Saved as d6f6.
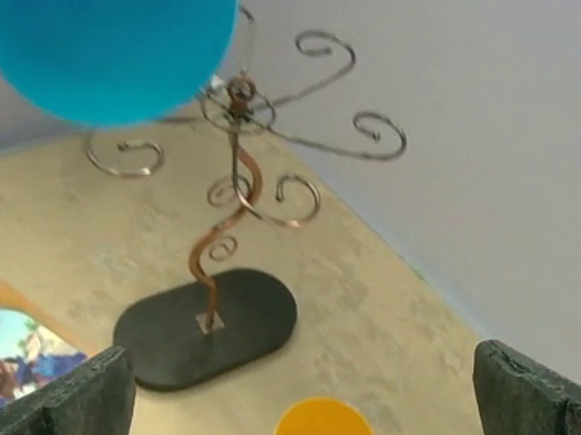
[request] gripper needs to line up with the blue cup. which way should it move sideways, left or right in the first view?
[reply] left
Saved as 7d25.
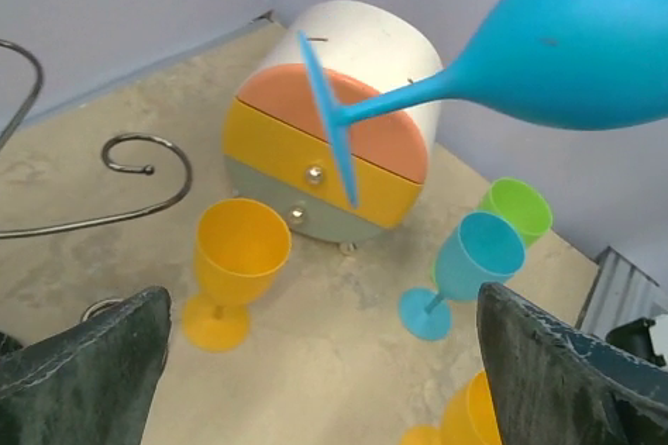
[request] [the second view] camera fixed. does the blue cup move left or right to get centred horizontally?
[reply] left
